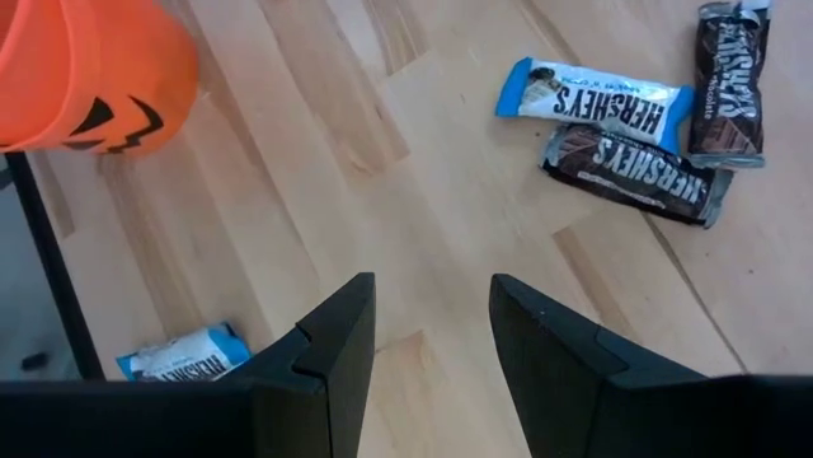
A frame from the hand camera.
Along the hand's own axes, what displacement gets it to the orange basket at (x=89, y=70)?
That's 6.7 inches to the left, 2.2 inches up and 5.0 inches forward.
